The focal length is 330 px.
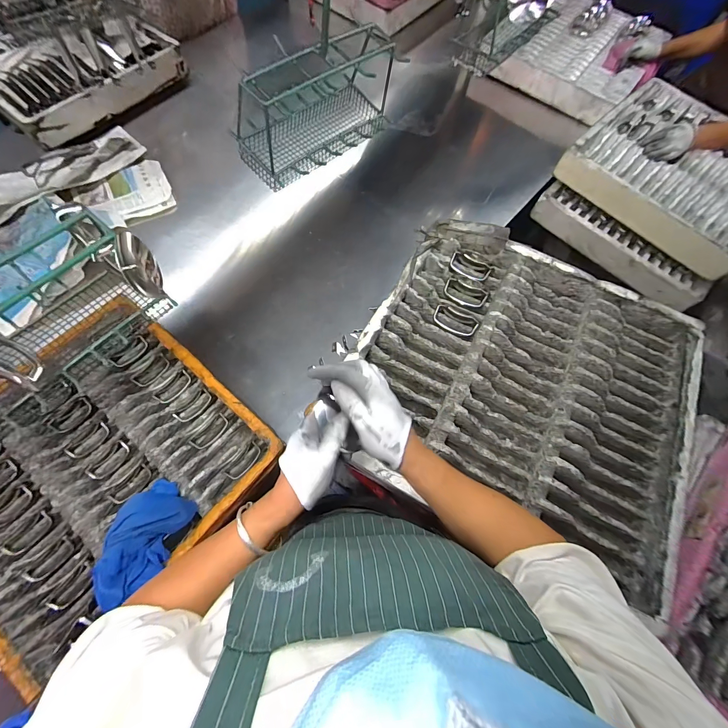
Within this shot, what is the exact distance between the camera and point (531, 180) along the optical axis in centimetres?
109.1

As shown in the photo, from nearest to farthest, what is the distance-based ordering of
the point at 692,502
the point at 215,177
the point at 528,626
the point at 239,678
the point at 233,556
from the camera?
the point at 239,678
the point at 528,626
the point at 233,556
the point at 692,502
the point at 215,177

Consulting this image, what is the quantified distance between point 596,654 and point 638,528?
38.6cm

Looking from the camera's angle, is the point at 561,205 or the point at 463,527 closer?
the point at 463,527

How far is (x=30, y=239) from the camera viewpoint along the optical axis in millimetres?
877

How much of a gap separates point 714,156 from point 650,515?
1079mm

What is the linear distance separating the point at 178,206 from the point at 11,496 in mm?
814

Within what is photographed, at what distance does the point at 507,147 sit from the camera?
3.798 feet

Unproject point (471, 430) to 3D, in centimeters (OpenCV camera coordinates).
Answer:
(18.1, 11.3, 56.0)

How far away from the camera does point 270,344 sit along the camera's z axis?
84.4cm

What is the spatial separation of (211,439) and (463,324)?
570mm

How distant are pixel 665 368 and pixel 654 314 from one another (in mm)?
105

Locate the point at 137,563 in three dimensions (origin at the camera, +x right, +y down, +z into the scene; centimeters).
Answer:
(-39.1, 34.5, 57.4)

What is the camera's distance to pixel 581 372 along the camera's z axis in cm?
56.6

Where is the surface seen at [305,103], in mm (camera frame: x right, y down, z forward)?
(-117, -523, 667)

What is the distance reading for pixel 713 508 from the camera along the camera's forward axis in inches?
22.22

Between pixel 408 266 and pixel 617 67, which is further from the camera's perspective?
pixel 617 67

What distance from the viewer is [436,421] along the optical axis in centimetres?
52.7

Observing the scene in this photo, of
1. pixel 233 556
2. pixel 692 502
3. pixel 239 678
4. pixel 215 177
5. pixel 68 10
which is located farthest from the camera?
pixel 215 177

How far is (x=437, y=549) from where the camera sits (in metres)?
0.31

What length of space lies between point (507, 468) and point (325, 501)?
0.944ft

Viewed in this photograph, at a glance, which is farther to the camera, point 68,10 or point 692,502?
point 68,10

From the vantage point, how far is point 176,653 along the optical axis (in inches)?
7.97
